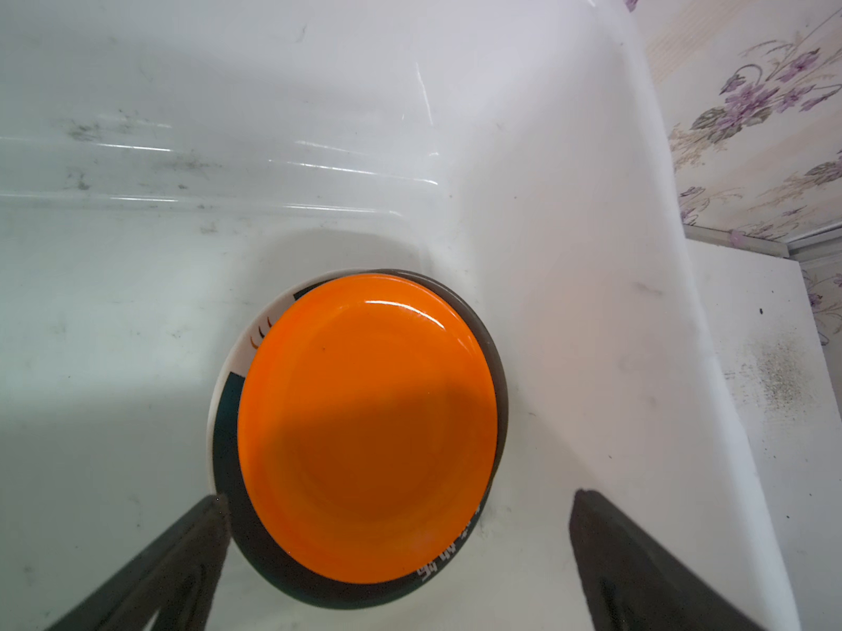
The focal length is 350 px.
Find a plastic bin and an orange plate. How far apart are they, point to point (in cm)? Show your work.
Plastic bin: at (561, 218), depth ≈ 20.2 cm
Orange plate: at (366, 427), depth ≈ 20.0 cm
Offset across the image ≈ 15.7 cm
Depth offset = 20.2 - 20.0 = 0.2 cm
Straight-line distance = sqrt(offset across the image^2 + depth offset^2) = sqrt(15.7^2 + 0.2^2) = 15.7 cm
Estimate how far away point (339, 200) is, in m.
0.249
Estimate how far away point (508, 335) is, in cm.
24.7
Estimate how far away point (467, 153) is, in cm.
25.1
